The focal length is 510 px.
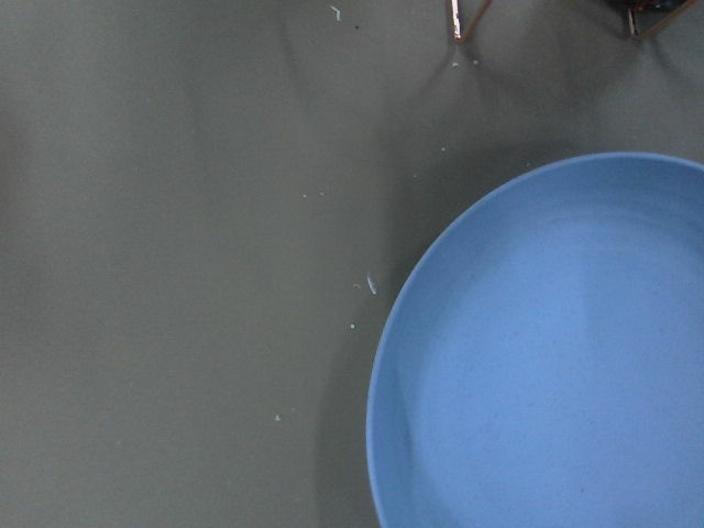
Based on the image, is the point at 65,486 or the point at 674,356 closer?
the point at 65,486

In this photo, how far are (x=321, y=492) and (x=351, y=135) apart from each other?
0.16 m

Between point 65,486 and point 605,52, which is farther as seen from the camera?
point 605,52

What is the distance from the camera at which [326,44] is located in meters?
0.24

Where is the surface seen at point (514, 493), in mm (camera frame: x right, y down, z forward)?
(75, 105, 236)

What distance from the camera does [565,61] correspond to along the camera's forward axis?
0.25 meters

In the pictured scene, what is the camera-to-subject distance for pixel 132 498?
0.23m

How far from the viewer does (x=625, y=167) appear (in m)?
0.23

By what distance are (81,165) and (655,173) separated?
0.844 ft

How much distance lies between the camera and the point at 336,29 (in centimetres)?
24.0

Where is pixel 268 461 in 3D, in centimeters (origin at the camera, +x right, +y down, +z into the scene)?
(-3.8, 8.8, 23.1)

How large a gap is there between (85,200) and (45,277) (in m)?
0.04

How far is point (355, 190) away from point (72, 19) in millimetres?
151

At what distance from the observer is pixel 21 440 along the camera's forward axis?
224mm

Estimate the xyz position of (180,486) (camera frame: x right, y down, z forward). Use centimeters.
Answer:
(-7.6, 9.8, 22.8)

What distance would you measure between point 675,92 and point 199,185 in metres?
0.23

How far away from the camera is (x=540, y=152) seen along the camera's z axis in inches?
9.63

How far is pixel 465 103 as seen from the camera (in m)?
0.24

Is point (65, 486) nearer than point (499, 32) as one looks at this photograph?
Yes

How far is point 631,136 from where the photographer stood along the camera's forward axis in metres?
0.25

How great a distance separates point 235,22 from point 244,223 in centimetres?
9.4
